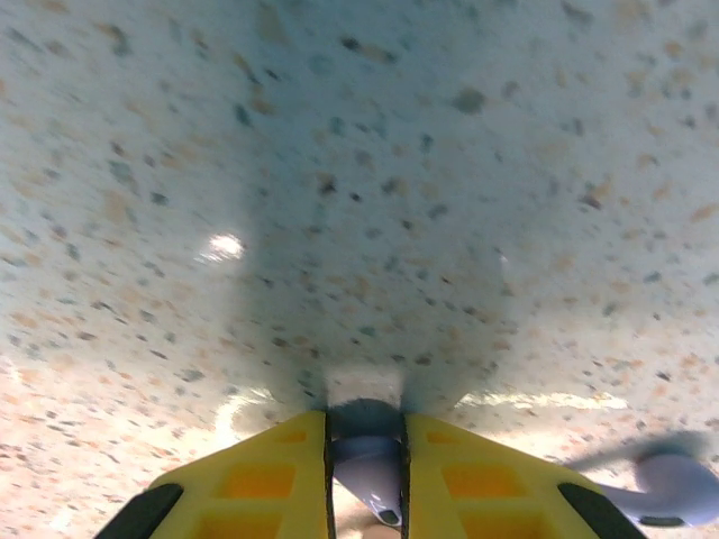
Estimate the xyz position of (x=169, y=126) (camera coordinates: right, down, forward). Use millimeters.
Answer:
(-27, -21, 61)

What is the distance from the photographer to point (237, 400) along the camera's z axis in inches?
3.55

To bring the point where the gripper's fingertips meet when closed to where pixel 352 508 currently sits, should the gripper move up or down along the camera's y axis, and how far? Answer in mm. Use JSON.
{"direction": "down", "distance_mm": 24}

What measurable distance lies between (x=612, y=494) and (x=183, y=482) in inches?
3.32

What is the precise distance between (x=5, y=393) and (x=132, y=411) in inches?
1.01

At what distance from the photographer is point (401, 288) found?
7.5cm

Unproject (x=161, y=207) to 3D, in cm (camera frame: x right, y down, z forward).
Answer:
(-3.1, -1.0, 6.8)

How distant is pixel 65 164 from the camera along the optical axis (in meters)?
0.06

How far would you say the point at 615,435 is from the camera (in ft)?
0.31

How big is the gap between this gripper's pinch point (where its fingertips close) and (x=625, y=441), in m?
0.06

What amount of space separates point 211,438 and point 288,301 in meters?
0.04

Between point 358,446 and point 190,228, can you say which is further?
point 358,446

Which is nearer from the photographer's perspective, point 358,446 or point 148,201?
point 148,201

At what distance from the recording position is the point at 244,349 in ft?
0.27

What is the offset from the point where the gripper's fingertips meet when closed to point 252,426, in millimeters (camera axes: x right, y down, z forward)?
(-25, -2, 1)

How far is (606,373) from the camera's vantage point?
0.276ft

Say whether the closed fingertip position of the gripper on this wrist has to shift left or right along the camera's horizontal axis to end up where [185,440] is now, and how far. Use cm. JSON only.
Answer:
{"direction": "left", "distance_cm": 4.0}

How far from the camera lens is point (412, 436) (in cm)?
7.8

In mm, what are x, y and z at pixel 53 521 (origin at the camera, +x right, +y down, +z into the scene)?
(-82, 66, 117)

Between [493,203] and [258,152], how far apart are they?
0.04 m

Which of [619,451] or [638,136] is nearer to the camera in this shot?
[638,136]

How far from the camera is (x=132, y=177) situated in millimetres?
65

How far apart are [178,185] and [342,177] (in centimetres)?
2.5

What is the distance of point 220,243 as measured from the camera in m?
0.07

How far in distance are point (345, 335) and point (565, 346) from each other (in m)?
0.04
